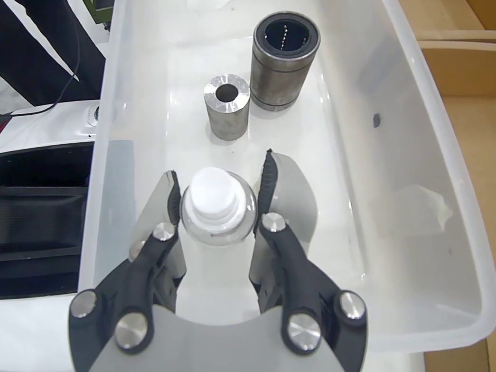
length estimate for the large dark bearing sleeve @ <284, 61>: 0.080 m
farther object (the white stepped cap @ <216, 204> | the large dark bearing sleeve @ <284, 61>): The large dark bearing sleeve
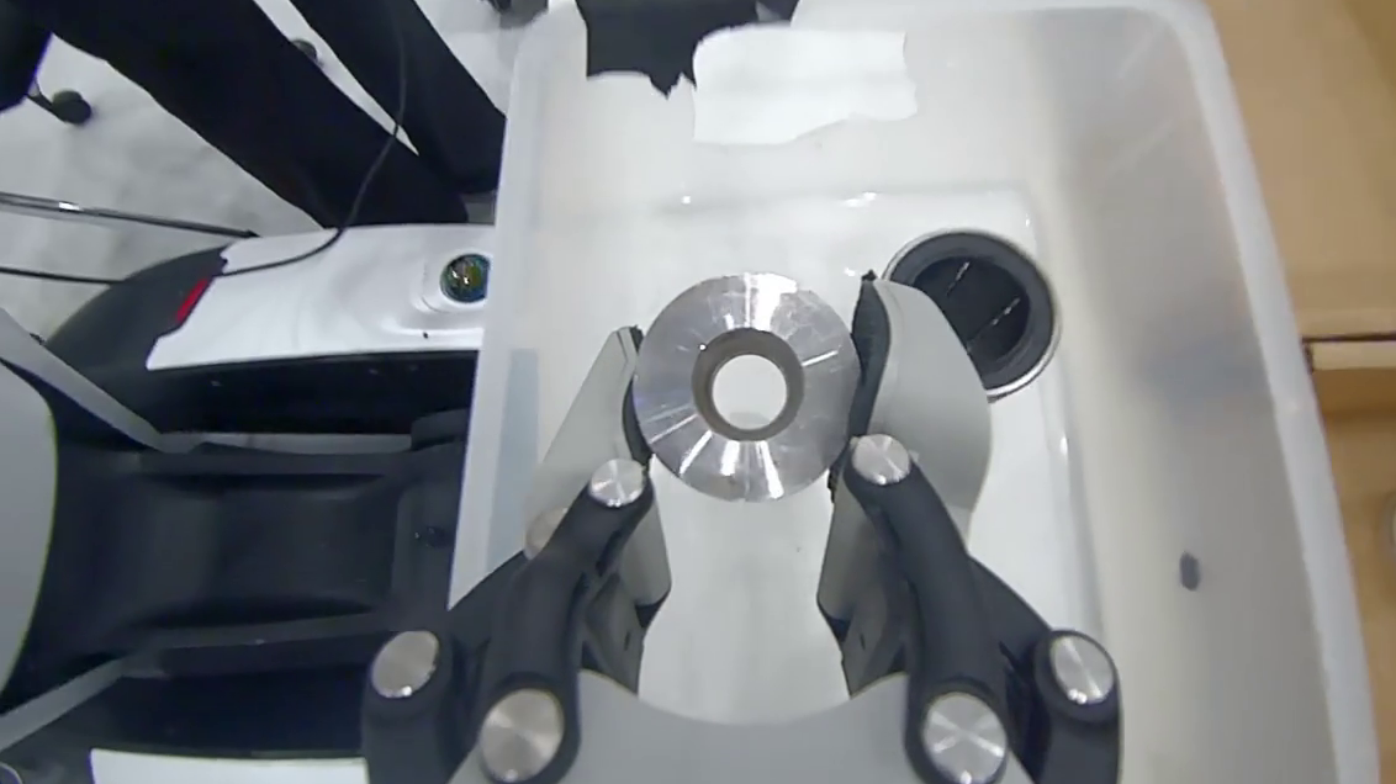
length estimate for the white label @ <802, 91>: 0.071 m
